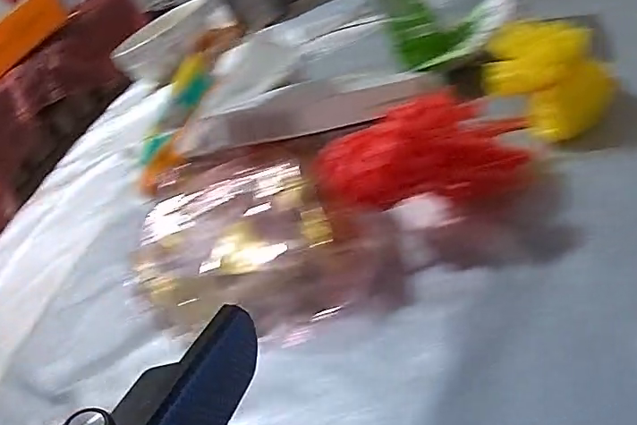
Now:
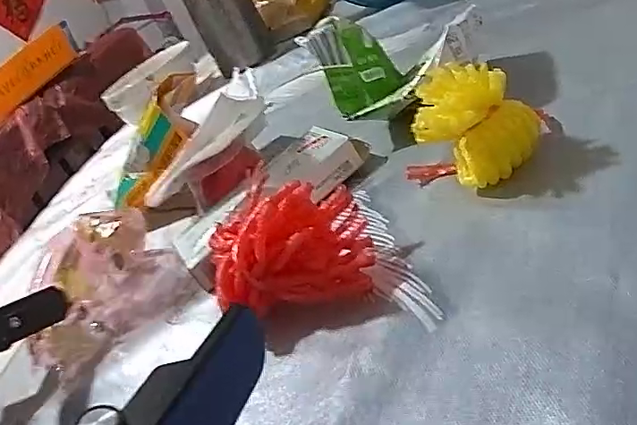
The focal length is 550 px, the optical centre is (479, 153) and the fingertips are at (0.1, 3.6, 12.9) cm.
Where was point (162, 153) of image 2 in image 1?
[196, 108]
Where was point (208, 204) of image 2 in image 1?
[256, 159]
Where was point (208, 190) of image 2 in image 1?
[252, 145]
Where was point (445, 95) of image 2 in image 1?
[526, 50]
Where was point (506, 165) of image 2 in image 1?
[584, 119]
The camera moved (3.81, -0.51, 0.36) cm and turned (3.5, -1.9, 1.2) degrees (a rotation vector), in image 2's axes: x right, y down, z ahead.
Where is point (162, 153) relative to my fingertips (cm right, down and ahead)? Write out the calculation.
Match in image 1: (196, 108)
Lens distortion: too large to triangulate
Depth by eye: about 28.9 cm
Right of the camera: about -18.9 cm
Down from the camera: about 0.0 cm
From the fingertips = (right, down, depth) - fingertips = (-18.9, 0.0, 28.9) - (0.1, 3.6, 12.9) = (-19.0, -3.6, 16.0) cm
Would closing now pinch that exact spot? no
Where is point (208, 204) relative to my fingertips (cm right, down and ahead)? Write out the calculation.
Match in image 1: (256, 159)
Lens distortion: too large to triangulate
Depth by eye: about 25.9 cm
Right of the camera: about -14.0 cm
Down from the camera: about 2.6 cm
From the fingertips = (right, down, depth) - fingertips = (-14.0, 2.6, 25.9) - (0.1, 3.6, 12.9) = (-14.1, -1.0, 13.0) cm
Would closing now pinch that exact spot? no
